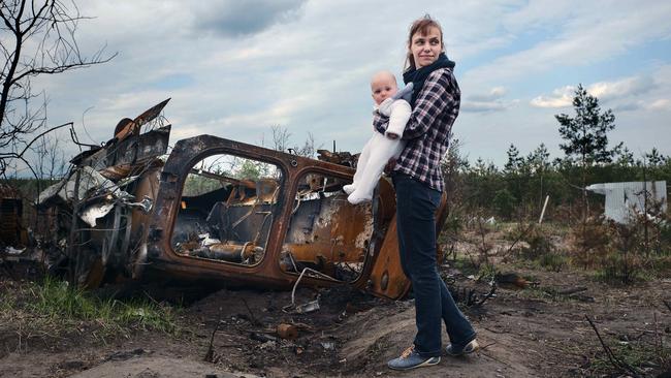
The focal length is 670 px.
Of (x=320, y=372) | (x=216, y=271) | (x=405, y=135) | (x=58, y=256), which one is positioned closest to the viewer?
(x=405, y=135)

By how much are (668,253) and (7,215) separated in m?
9.79

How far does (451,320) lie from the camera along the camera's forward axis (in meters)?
3.96

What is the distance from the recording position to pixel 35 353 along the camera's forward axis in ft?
14.1

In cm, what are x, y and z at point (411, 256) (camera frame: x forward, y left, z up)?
(381, -43, -38)

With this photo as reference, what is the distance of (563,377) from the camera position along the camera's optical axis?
4.13 metres

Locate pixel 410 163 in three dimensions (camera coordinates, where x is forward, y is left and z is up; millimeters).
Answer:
(3711, -412, 139)

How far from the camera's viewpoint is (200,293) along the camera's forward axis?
612 centimetres

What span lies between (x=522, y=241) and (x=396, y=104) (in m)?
10.2

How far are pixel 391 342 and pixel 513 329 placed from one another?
1.28m

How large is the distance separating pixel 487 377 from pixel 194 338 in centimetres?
216

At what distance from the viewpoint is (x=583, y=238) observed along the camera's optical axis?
33.7 ft

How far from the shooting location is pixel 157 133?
635 cm

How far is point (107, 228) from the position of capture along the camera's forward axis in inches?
233

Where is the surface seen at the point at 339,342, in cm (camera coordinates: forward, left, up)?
(524, -3, -119)

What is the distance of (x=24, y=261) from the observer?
8.17m

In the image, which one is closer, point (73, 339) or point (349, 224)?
point (73, 339)

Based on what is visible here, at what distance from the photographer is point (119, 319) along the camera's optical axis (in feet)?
16.0

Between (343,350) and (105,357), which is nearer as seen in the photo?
(105,357)

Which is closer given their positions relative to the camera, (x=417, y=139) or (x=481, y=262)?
(x=417, y=139)

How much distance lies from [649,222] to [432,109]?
8.43m

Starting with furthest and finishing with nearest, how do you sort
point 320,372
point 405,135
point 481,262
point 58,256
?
point 481,262, point 58,256, point 320,372, point 405,135

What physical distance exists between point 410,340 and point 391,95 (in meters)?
1.67
